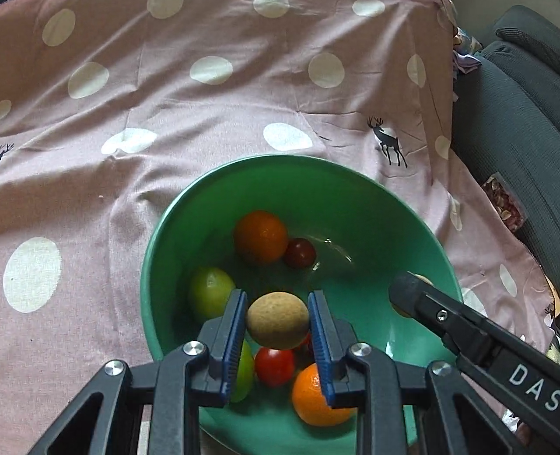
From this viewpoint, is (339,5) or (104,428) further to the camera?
(339,5)

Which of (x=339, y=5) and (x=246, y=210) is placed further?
(x=339, y=5)

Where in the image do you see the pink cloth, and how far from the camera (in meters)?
[61, 142], 0.224 meters

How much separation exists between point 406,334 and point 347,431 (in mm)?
92

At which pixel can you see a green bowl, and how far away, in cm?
[370, 208], 21.4 cm

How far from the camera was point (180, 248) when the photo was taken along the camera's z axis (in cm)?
15.8

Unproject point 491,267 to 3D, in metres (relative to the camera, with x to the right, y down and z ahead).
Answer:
(0.373, 0.069, 0.361)

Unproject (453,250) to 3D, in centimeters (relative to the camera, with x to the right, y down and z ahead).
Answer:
(25.7, 3.3, 33.8)

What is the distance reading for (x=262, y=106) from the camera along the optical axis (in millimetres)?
379

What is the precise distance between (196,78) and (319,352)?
0.404 meters

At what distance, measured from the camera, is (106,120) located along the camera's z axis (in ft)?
0.888

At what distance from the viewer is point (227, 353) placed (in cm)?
7.7

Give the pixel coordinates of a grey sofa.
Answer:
(542, 98)

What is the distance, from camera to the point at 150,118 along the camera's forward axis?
0.296 m

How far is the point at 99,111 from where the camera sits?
0.264 meters

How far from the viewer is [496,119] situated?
0.453 metres

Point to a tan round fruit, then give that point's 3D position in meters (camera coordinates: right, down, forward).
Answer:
(277, 325), at (-0.001, 0.039, 0.101)

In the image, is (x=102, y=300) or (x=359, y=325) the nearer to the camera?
(x=102, y=300)

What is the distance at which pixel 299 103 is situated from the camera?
40.6 cm

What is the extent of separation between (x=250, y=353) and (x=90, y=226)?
0.168m
